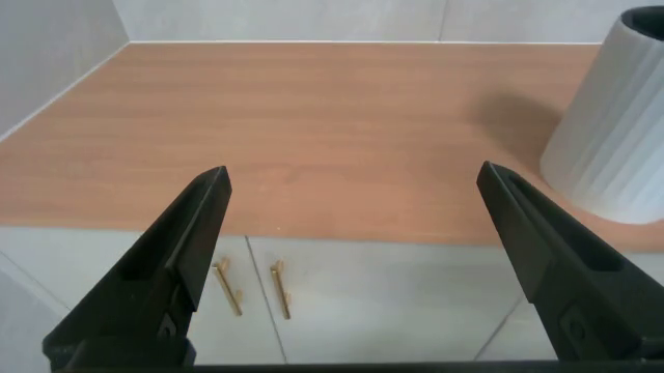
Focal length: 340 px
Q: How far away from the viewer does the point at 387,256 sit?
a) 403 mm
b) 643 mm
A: a
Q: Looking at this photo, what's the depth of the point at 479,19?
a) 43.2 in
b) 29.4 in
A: b
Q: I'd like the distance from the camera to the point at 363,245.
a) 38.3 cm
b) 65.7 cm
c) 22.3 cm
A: a
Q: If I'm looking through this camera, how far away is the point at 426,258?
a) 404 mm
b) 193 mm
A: a
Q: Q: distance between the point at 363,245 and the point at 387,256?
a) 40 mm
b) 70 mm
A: a
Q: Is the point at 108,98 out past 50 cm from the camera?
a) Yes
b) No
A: a
